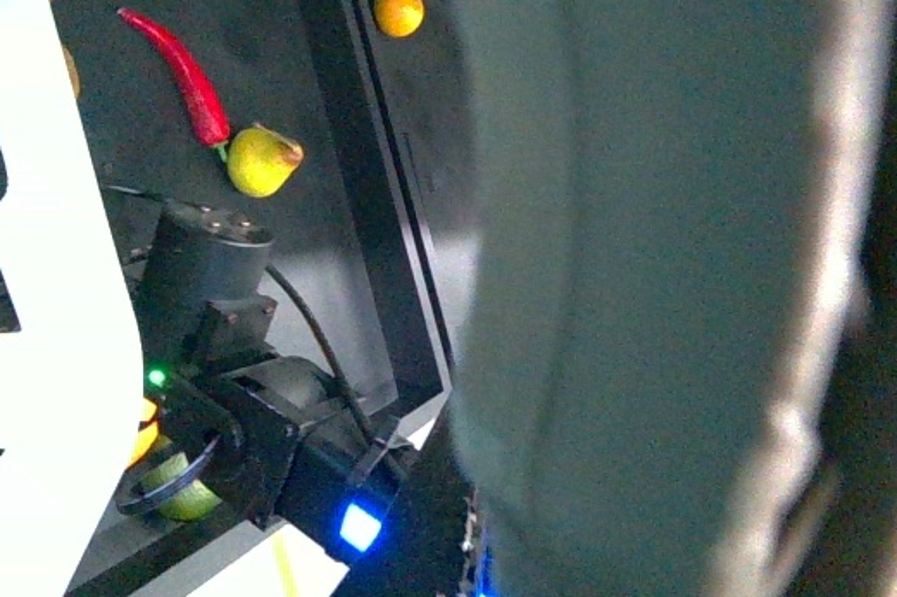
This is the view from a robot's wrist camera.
the lemon located at (x=264, y=157) real width: 2.6 inches
the lemon located at (x=264, y=157) camera range: 28.0 inches
